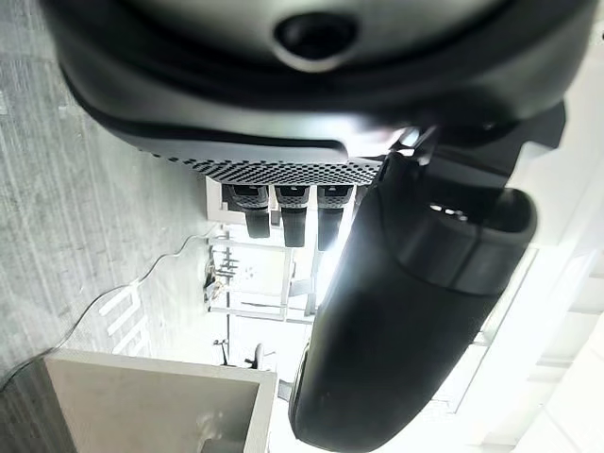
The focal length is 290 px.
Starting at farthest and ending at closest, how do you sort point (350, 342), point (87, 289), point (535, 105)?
point (87, 289), point (350, 342), point (535, 105)

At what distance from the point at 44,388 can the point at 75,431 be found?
183 millimetres

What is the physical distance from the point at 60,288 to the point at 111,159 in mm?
520

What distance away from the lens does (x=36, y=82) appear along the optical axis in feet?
2.55

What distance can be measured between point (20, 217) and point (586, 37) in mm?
1129

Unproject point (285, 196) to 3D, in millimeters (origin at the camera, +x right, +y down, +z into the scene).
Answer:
(-17, -23, 160)

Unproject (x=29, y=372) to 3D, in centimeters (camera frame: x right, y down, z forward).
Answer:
(-83.5, 39.1, 81.1)

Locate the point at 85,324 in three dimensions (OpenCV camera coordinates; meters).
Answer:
(-0.863, 0.322, 1.060)

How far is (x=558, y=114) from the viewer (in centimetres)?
5.0

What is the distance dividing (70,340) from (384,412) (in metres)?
1.31

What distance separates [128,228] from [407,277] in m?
1.51

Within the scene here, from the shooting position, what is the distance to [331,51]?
0.143 ft

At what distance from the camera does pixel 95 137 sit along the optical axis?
1.03m

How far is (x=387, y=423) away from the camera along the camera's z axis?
0.08 meters

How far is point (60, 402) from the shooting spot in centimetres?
84.9

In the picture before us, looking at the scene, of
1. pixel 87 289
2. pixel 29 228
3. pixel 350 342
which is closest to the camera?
pixel 350 342

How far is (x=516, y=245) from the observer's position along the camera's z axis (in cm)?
5.4

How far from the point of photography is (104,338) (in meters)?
1.18

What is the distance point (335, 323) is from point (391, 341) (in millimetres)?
13

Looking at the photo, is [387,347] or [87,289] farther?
[87,289]

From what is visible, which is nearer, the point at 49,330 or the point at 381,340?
the point at 381,340

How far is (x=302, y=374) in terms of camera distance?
0.09 m

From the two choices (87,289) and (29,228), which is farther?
(87,289)
